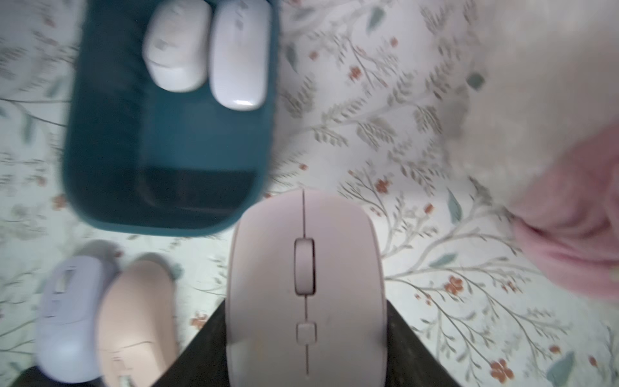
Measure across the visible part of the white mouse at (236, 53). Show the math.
Real span ≈ 5.6 cm
Edges: (210, 52), (268, 56)
Apparent span = sqrt((268 - 210)^2 + (56 - 52)^2) = 58 px
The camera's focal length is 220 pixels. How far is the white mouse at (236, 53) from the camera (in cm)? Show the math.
Depth = focal length * real span / apparent span = 220 * 5.6 / 58 = 21.2 cm
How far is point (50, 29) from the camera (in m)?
0.265
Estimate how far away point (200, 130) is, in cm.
23.4
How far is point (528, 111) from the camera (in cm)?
13.1
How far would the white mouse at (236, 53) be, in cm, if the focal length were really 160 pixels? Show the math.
Depth = focal length * real span / apparent span = 160 * 5.6 / 58 = 15.4 cm
